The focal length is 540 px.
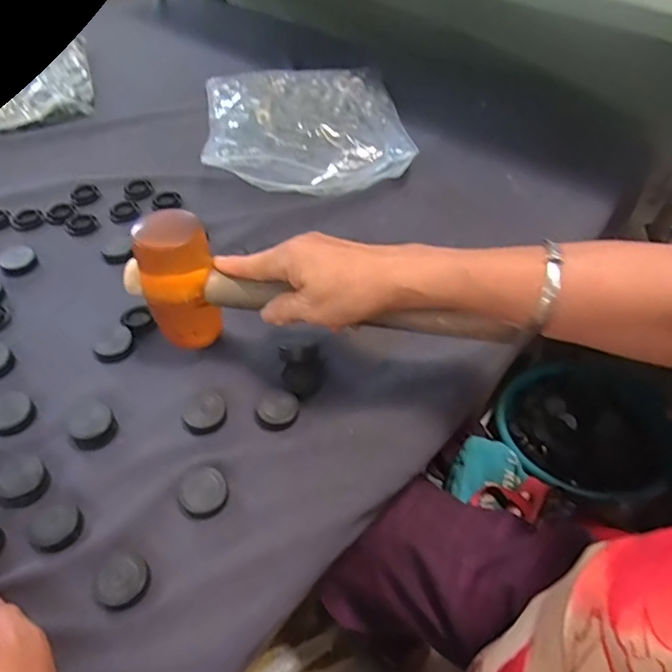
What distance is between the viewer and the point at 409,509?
0.447m

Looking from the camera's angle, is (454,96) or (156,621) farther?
(454,96)

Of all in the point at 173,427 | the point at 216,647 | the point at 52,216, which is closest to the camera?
the point at 216,647

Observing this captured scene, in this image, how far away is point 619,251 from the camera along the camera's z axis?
1.096 feet

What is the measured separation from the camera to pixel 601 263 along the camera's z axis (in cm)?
32.8

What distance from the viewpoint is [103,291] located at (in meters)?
0.512

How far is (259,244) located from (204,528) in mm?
289

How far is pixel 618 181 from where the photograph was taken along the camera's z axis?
3.298ft

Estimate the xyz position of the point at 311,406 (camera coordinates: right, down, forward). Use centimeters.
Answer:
(-2.0, 5.6, 42.9)

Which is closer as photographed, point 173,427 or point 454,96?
point 173,427

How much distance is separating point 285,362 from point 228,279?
0.281ft

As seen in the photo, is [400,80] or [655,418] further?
[400,80]

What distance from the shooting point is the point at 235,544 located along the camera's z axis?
1.214 feet

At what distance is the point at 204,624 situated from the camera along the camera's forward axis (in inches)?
13.34

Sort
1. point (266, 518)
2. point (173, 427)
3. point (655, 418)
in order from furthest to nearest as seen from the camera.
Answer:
1. point (655, 418)
2. point (173, 427)
3. point (266, 518)

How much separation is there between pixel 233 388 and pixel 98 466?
0.379ft

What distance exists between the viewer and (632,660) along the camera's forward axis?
212 mm

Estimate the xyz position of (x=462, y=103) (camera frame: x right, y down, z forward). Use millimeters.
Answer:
(225, -417, 968)

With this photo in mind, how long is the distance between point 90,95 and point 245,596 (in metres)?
0.691

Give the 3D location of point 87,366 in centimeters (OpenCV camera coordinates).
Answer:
(-20.9, 2.6, 45.5)

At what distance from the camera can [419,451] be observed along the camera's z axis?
0.412 meters

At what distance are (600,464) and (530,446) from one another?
0.333 ft

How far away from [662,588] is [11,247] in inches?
23.98
